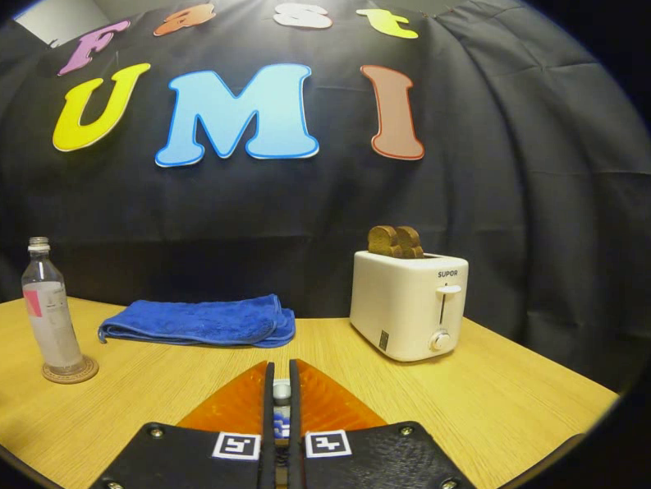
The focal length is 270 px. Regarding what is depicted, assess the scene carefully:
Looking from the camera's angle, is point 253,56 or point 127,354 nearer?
point 127,354

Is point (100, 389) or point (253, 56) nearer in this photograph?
point (100, 389)

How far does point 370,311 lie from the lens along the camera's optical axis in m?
0.43

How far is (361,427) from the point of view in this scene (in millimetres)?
73

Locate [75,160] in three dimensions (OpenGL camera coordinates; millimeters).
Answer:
(-606, 251, -398)

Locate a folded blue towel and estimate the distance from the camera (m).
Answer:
[199,322], 0.400 m

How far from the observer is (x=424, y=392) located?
0.26 m

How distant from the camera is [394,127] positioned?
1.869 feet

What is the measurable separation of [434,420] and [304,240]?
434 millimetres

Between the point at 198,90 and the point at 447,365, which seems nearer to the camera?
the point at 447,365

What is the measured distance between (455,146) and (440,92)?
20.3cm

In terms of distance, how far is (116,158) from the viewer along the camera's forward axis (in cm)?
43.5

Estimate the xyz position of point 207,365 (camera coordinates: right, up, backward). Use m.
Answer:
(-0.162, -0.199, -0.312)

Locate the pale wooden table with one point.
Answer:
(492, 406)

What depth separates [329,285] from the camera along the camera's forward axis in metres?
0.56

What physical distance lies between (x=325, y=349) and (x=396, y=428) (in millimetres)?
363

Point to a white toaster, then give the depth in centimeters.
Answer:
[408, 302], 33.4 centimeters

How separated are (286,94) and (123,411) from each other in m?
0.70

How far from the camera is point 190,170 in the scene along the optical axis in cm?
47.8

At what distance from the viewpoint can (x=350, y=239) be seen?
0.56 m
